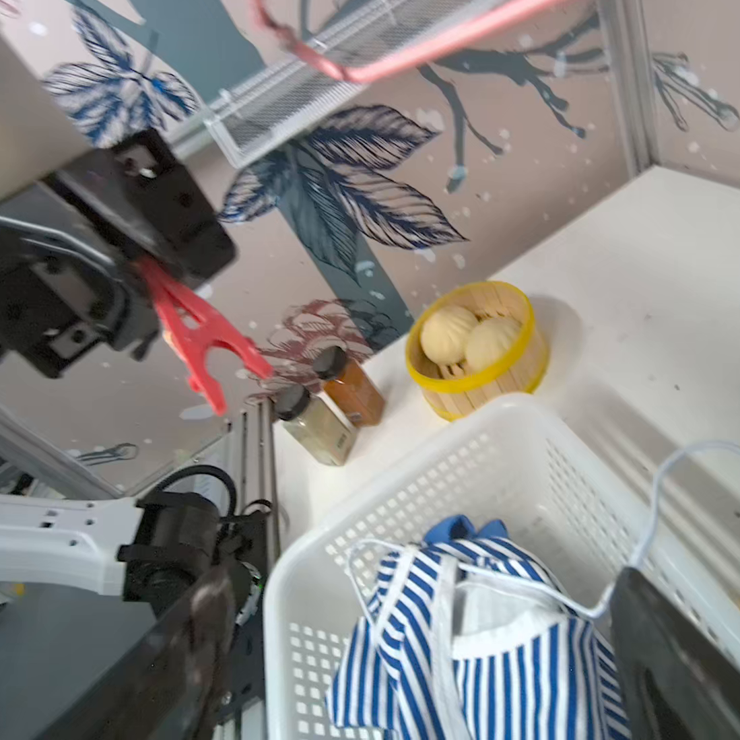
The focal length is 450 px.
For the white basket at (x=507, y=466) to get to the red clothespin at (x=211, y=323), it must be dragged across the image to the left.
Vertical direction in the photo, the red clothespin at (x=211, y=323) to the white basket at (x=507, y=466): down.
toward the red clothespin at (x=211, y=323), the camera-relative depth direction for the white basket at (x=507, y=466): closer
